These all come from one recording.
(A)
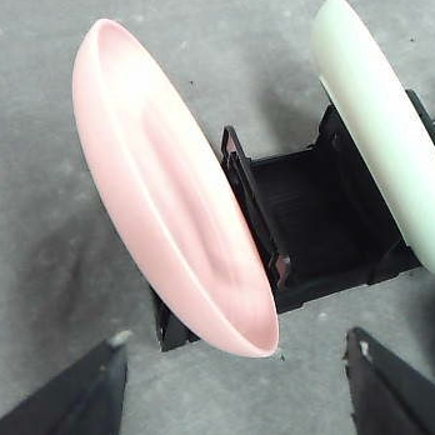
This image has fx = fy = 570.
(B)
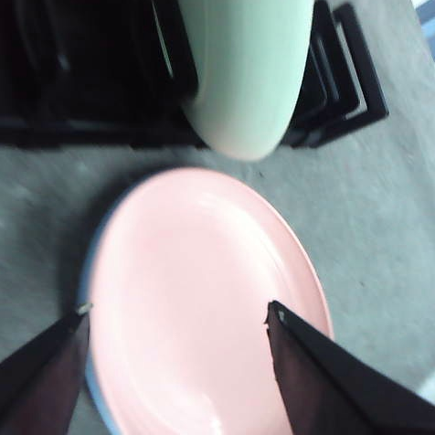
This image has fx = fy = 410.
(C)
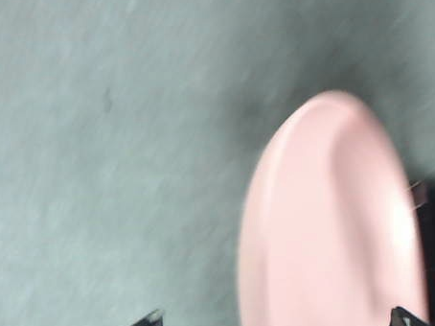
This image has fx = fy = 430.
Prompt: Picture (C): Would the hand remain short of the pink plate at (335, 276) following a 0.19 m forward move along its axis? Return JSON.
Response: {"result": false}

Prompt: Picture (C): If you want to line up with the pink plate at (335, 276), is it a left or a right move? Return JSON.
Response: {"result": "right"}

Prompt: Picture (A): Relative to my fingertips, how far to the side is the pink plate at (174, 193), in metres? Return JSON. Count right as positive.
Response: {"right_m": -0.043}

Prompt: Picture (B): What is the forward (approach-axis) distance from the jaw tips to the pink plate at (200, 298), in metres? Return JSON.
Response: {"result_m": 0.147}

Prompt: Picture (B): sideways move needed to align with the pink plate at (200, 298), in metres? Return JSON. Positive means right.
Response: {"right_m": 0.014}

